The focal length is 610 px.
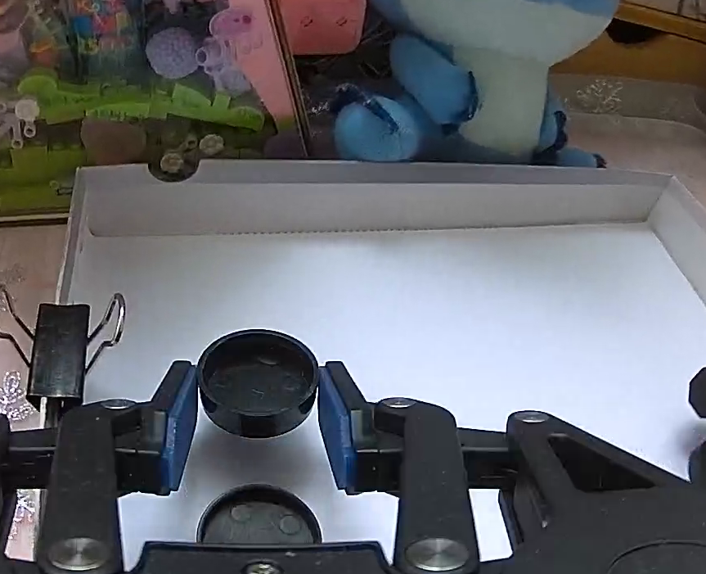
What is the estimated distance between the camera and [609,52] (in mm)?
389

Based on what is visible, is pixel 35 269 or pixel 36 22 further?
pixel 35 269

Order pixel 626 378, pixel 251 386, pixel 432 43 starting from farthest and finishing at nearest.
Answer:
pixel 432 43, pixel 626 378, pixel 251 386

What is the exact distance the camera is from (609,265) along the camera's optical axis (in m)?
0.29

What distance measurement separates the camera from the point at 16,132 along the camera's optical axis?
21.0 centimetres

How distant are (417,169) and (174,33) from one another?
0.12 meters

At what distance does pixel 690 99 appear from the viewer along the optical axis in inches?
16.74

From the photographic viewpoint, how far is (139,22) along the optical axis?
206 mm

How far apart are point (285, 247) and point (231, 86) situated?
0.07m

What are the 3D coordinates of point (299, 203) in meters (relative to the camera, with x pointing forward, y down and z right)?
(0.246, -0.034, -0.021)

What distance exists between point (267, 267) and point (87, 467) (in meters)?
0.16

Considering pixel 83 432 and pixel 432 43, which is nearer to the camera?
pixel 83 432

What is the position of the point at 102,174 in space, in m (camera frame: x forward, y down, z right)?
(0.215, -0.042, -0.094)

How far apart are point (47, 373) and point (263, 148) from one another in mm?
141

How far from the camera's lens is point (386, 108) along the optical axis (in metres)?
0.25

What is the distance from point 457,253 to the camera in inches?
10.52

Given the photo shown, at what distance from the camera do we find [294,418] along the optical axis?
15.9cm

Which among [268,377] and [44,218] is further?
[44,218]

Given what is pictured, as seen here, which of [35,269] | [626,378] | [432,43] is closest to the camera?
[35,269]

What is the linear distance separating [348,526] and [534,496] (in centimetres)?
10.1

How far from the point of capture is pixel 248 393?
16.2cm

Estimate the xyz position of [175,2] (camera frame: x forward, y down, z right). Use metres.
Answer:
(0.205, -0.107, -0.065)

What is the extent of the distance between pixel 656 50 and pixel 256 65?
1.102 feet
